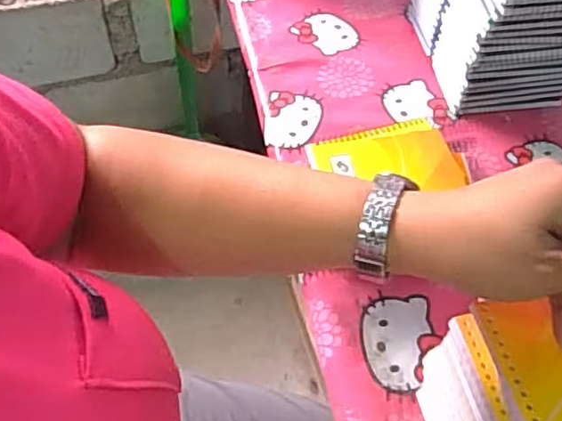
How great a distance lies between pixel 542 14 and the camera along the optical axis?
56.9cm

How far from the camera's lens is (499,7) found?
22.02 inches

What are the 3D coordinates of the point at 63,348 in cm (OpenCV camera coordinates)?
(-8.7, 5.3, 26.2)

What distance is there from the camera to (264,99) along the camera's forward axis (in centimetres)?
70.0

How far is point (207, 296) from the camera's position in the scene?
1.349 m

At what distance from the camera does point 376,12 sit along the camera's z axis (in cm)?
78.1

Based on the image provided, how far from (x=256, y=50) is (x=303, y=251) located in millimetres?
468

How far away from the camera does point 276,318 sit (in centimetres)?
132.8

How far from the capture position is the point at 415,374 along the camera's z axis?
55.2 cm

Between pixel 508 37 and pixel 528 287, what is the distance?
1.245 ft

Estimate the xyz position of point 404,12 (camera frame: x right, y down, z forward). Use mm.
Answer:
(166, -266, 776)

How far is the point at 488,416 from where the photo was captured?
38.2 centimetres

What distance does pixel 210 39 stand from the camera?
48.03 inches

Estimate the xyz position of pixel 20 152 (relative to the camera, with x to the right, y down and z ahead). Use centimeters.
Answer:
(-13.0, -3.1, 30.6)
